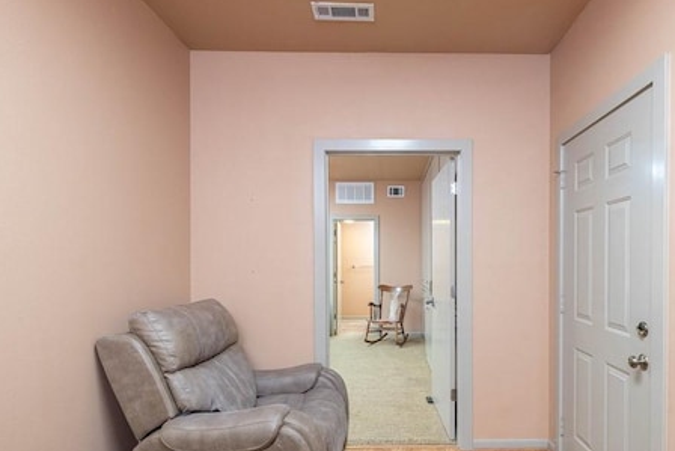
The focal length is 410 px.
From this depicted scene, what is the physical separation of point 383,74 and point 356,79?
0.61 feet

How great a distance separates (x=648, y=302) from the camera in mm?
1551

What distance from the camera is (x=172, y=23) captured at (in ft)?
8.47

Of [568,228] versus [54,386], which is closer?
[54,386]

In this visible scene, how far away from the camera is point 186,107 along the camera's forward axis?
2.84 meters

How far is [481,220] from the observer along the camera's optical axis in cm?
268

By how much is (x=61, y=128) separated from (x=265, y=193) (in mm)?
1224

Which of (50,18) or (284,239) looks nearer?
(50,18)

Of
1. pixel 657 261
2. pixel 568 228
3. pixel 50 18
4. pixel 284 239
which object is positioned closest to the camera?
pixel 657 261

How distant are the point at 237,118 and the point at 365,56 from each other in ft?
3.15

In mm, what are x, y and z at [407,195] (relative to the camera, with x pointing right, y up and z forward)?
(1216, 501, 6819)

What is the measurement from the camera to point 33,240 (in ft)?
5.39

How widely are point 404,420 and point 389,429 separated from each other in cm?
22

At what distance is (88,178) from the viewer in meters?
1.94

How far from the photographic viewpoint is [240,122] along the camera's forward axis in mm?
2862

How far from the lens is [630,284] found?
1.70 meters

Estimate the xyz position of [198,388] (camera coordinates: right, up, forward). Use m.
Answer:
(-0.64, -0.76, 1.96)

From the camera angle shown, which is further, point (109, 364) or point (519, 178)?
point (519, 178)

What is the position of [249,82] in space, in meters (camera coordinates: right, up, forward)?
(-0.57, 0.96, 2.86)

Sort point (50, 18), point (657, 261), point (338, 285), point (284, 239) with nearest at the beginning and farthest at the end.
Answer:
1. point (657, 261)
2. point (50, 18)
3. point (284, 239)
4. point (338, 285)

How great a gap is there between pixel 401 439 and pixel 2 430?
7.21 feet

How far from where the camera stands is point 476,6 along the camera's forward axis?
220 cm

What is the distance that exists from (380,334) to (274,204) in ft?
13.9
